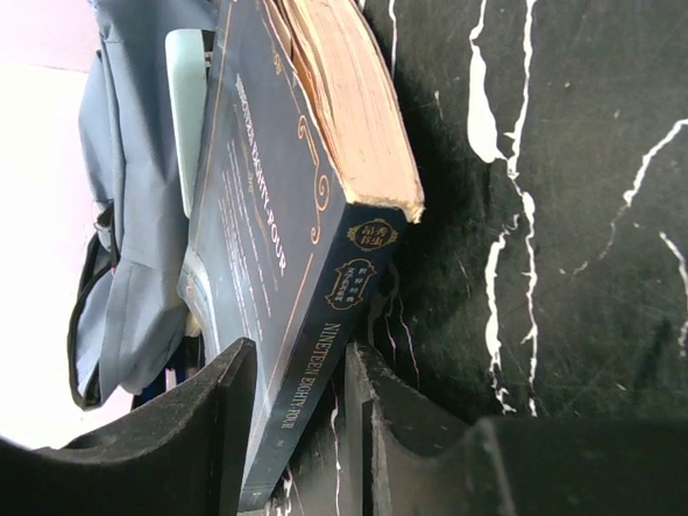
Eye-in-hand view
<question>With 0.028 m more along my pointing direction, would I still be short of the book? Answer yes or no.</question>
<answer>No</answer>
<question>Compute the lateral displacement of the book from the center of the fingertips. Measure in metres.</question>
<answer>Right by 0.004 m</answer>
